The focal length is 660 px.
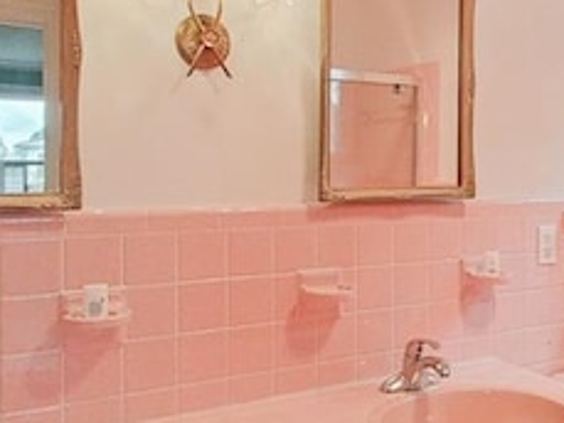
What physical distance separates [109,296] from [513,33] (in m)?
1.31

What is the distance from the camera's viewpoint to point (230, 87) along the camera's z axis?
4.86 feet

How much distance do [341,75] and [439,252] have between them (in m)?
0.54

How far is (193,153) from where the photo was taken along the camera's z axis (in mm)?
1453

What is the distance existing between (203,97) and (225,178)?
0.60 feet

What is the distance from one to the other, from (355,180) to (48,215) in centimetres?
69

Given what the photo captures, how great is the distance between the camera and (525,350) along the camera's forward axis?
184 centimetres

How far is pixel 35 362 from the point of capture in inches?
52.6

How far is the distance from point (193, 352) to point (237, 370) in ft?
0.36

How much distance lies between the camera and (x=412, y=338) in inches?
66.1

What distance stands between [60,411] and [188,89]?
2.27 feet

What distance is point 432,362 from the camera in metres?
1.55

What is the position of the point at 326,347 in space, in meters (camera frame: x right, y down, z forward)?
(0.12, 0.32, 1.58)

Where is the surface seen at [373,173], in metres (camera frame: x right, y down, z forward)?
(0.24, -0.10, 1.62)

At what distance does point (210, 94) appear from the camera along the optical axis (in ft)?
4.81

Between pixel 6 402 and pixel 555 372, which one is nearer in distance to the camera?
pixel 6 402

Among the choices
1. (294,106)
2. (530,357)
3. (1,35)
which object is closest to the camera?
(1,35)

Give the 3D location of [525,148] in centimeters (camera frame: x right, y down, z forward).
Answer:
(73, -19, 186)

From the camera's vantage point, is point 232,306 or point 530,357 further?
point 530,357

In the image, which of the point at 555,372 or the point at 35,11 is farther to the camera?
the point at 555,372

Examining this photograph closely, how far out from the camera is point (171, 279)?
4.68 ft

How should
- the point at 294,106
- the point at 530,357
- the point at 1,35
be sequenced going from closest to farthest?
the point at 1,35 < the point at 294,106 < the point at 530,357

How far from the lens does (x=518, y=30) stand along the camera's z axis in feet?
6.04
